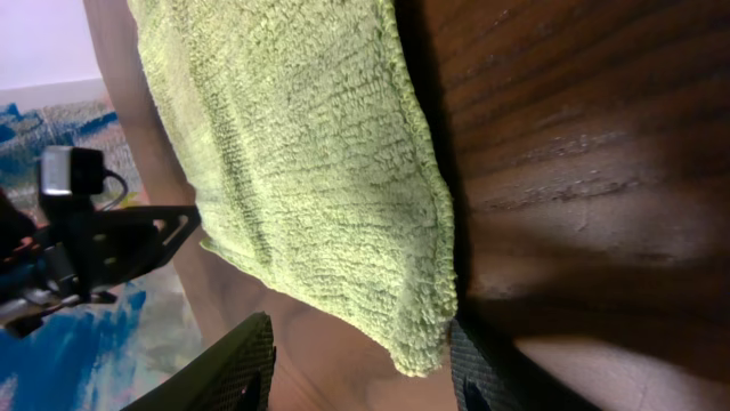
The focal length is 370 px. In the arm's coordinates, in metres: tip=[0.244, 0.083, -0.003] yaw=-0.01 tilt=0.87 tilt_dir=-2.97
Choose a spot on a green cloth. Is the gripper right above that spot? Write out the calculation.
Green cloth: pixel (282, 87)
Where the gripper would land: (397, 314)
Gap right in the image ≈ -0.064 m
Gap up in the image ≈ 0.047 m
Image right, in the arm's axes = (cos(yaw), sin(yaw)) = (cos(-0.01), sin(-0.01)) = (1.000, -0.010)
Image up, in the arm's axes = (-sin(yaw), cos(yaw)) = (0.010, 1.000)
Move = gap right * image right + gap up * image up = -0.064 * (1.000, -0.010) + 0.047 * (0.010, 1.000) = (-0.064, 0.048) m
Goal = tip + move = (0.244, 0.083) + (-0.064, 0.048) = (0.180, 0.131) m
Distance to move = sqrt((-0.064)^2 + 0.048^2) = 0.080 m
Lined up (within 0.02 m)? 0.080 >= 0.02, so no
